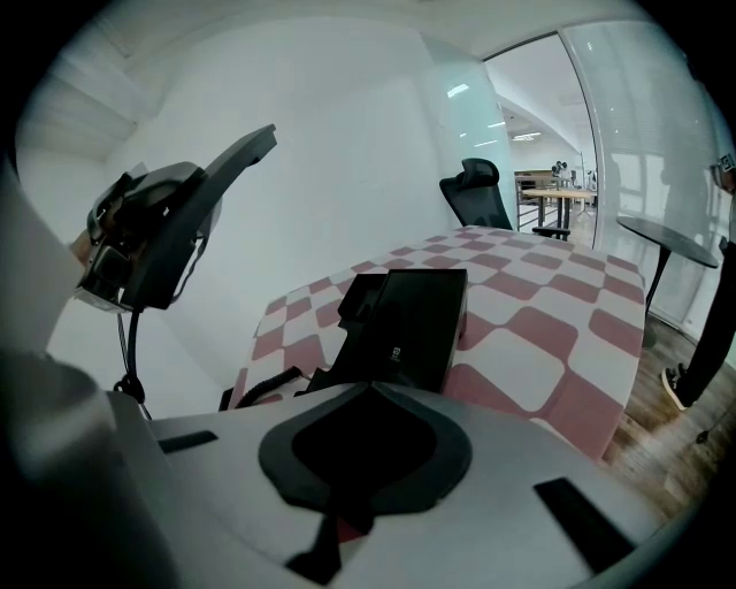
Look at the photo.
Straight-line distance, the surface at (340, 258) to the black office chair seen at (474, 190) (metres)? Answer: Roughly 0.928 m in a straight line.
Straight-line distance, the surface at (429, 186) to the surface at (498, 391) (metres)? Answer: Roughly 1.349 m in a straight line.
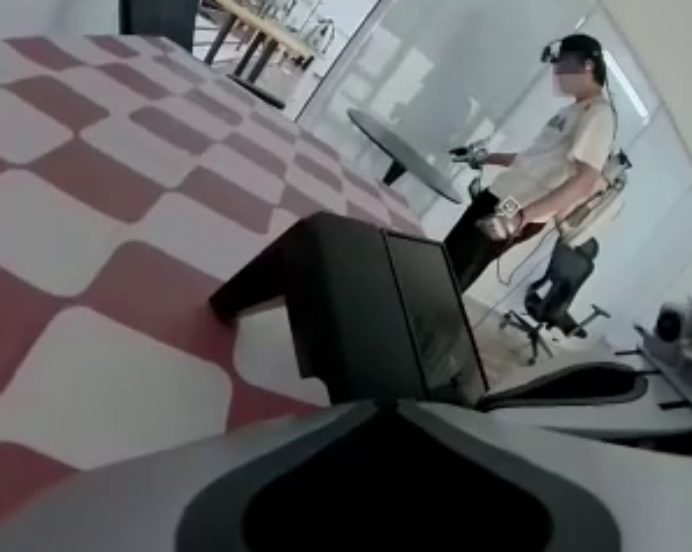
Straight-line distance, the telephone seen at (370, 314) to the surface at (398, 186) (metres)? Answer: Roughly 2.254 m in a straight line.
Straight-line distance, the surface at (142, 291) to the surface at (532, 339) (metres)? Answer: Roughly 3.160 m in a straight line.
